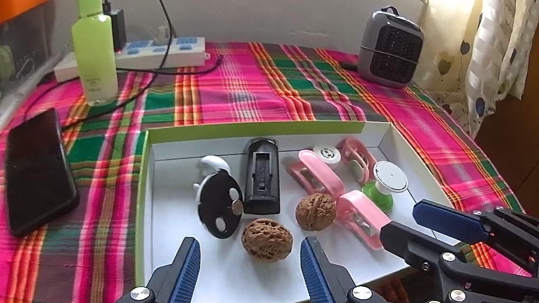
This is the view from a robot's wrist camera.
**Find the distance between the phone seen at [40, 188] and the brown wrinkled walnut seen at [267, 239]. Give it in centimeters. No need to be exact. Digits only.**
20

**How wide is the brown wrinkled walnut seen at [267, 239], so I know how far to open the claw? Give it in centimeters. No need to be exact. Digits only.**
3

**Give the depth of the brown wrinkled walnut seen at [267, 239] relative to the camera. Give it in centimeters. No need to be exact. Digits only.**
15

